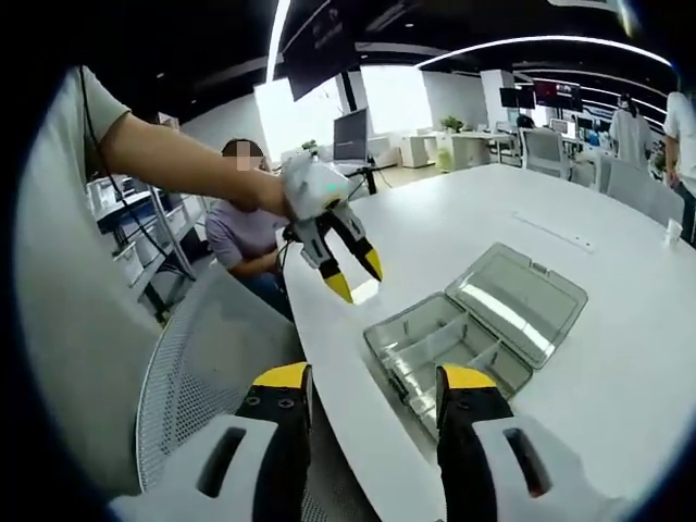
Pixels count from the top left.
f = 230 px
depth of the point at (x=460, y=244) ... 46 cm.
closest to lens, the point at (x=377, y=268) or the point at (x=434, y=268) ... The point at (x=377, y=268).
the point at (x=221, y=128) z-depth ... 282 cm.
the point at (x=543, y=306) range from camera ... 21 cm.
distance from camera to the point at (x=404, y=393) ... 19 cm.
sensor-to-point at (x=481, y=121) distance ... 435 cm.
